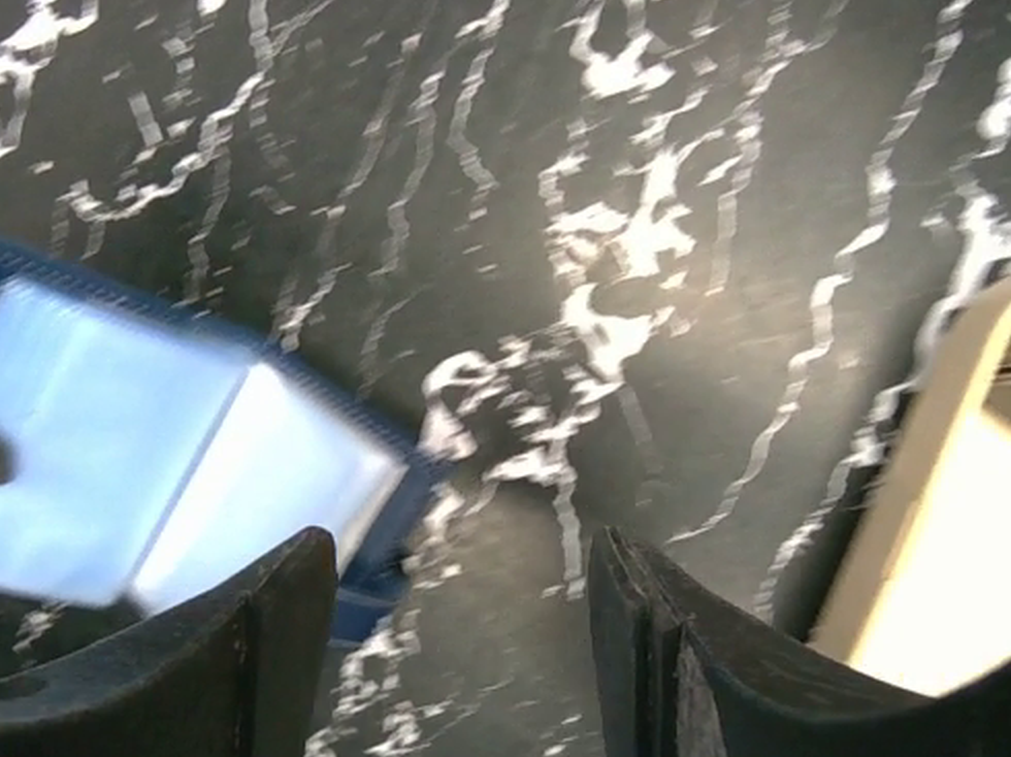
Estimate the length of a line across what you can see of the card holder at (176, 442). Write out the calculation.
True span ≈ 9.8 cm
Opposite edges: (107, 605), (203, 317)
Apparent span = sqrt((203 - 107)^2 + (605 - 317)^2) = 304 px
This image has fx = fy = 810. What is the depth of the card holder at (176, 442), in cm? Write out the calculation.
Depth = focal length * true span / apparent span = 810 * 9.8 / 304 = 26.1 cm
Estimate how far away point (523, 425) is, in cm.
27.1
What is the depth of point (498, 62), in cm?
25.9
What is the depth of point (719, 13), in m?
0.250
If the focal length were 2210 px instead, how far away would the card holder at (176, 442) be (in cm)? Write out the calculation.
Depth = focal length * true span / apparent span = 2210 * 9.8 / 304 = 71.2 cm
